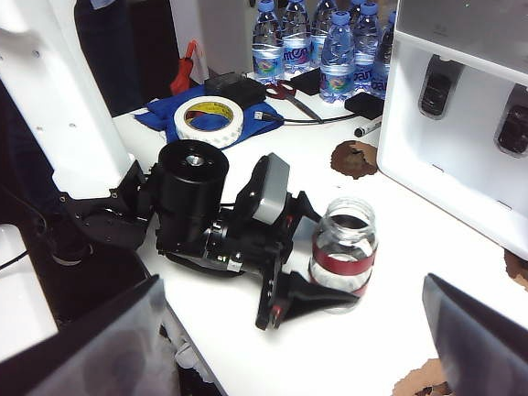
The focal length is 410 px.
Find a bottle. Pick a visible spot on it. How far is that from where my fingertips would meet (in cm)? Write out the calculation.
Where the fingertips would meet: at (246, 337), depth: about 9.6 cm
Bottle: at (338, 65), depth: about 78.9 cm
Ahead = object depth - fingertip depth = 78.9 - 9.6 = 69.3 cm
Right of the fingertips: about 10.9 cm
Down from the fingertips: about -24.4 cm
Straight-line distance = sqrt(ahead^2 + right^2 + down^2) = sqrt(69.3^2 + 10.9^2 + (-24.4)^2) = 74.3 cm
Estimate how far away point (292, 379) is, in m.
0.408
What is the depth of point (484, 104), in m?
0.514
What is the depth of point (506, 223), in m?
0.543
